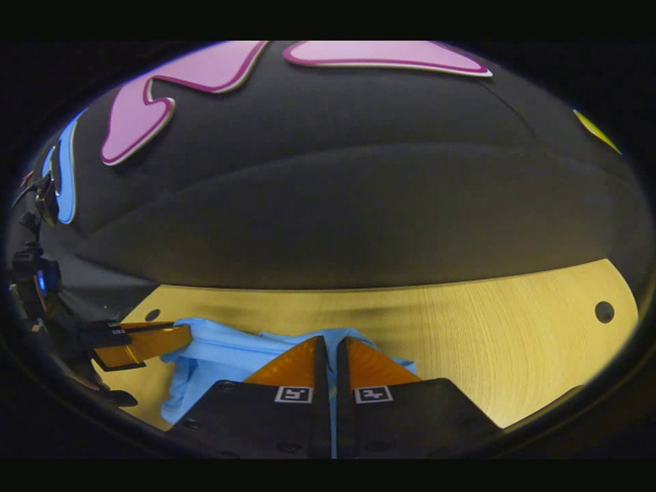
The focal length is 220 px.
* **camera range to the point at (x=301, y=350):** 4.8 in
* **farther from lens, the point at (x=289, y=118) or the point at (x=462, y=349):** the point at (x=462, y=349)
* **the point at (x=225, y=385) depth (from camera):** 2.7 in
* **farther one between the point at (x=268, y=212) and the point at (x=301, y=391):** the point at (x=268, y=212)
